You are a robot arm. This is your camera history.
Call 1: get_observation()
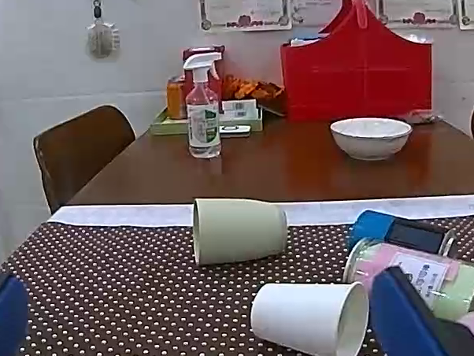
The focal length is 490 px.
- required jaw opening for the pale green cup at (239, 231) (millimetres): 76
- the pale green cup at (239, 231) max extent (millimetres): 115
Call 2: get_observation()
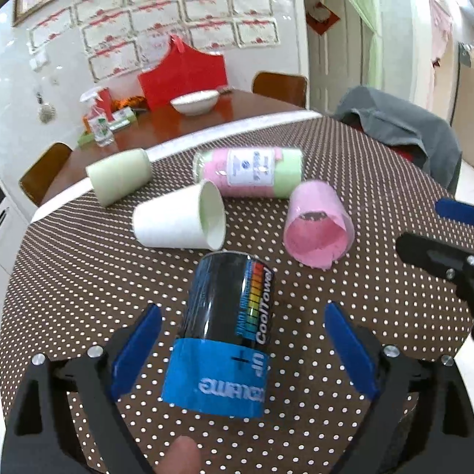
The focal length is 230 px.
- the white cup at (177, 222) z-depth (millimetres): 208
